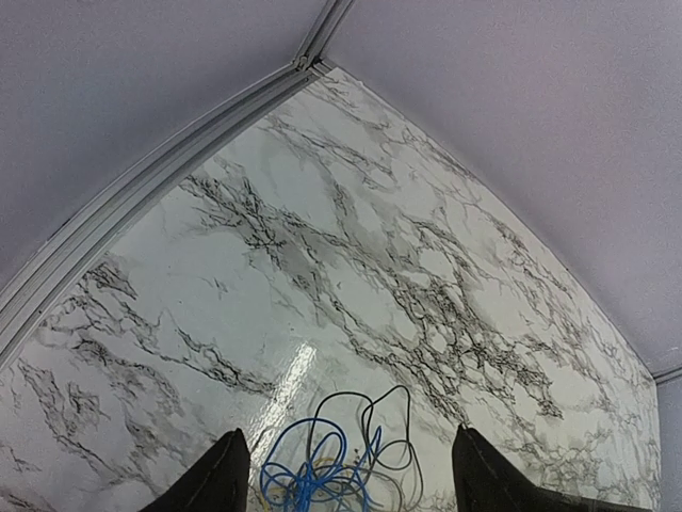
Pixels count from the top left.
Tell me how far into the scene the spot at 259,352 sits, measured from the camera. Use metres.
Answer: roughly 0.261m
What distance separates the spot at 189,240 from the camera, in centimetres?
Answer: roughly 27.2cm
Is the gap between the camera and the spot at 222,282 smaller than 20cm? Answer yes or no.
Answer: no
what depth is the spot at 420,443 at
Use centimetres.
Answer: roughly 29.0cm
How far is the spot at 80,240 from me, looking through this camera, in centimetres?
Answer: roughly 23.6cm
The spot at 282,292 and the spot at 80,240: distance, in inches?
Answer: roughly 7.0in
